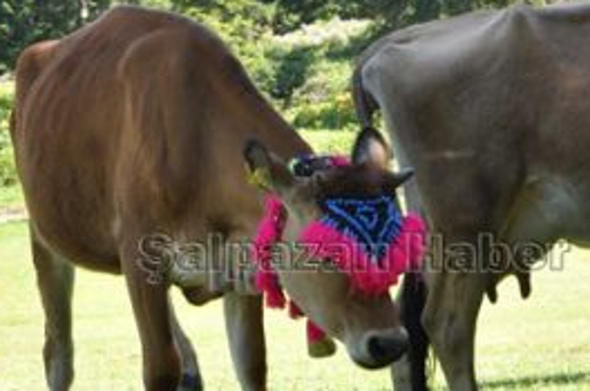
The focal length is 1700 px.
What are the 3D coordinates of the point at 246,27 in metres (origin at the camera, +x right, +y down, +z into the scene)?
(-1.97, -6.89, 70.38)

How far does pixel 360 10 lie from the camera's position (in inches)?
3047

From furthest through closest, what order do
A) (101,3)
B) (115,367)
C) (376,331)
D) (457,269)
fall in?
(101,3), (115,367), (457,269), (376,331)

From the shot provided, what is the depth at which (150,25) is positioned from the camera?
8745 mm

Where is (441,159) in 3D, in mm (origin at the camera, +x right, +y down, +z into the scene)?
(740, -181, 8592)

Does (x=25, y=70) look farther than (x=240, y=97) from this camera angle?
Yes

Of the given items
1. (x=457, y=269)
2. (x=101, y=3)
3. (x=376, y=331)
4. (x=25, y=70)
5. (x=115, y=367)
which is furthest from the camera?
(x=101, y=3)

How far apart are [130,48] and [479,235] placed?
6.45ft

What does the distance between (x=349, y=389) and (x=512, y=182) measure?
707 cm

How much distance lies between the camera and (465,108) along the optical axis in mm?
8643

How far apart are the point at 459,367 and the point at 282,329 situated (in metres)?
19.5

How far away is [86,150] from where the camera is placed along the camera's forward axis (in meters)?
8.62

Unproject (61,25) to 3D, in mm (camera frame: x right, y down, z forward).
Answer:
(-9499, -6906, 69964)

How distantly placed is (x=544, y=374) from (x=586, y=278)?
17.6 meters

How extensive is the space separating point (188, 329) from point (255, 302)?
1979cm

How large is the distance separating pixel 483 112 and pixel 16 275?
2896 centimetres

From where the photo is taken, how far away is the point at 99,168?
8.53m

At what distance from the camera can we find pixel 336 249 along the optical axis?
7018 mm

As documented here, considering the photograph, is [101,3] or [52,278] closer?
[52,278]

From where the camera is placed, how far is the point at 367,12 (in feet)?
251

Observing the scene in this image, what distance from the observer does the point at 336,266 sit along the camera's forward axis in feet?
23.1

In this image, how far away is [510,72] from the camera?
8.70m
